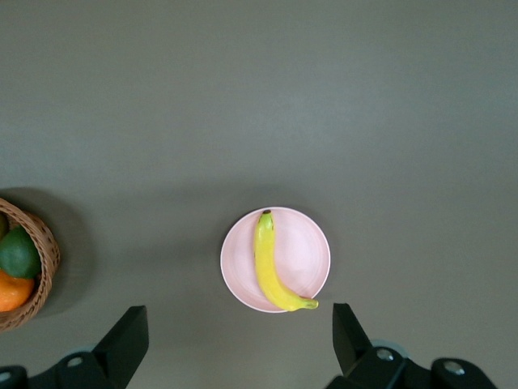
<question>What's the approach-axis offset to the pink plate at (303, 247) from the fingertips?</question>
<answer>40 centimeters</answer>
<question>Is the gripper to the left of the pink plate at (303, 247) in the image? Write 1 for yes and 0 for no.</question>
<answer>1</answer>
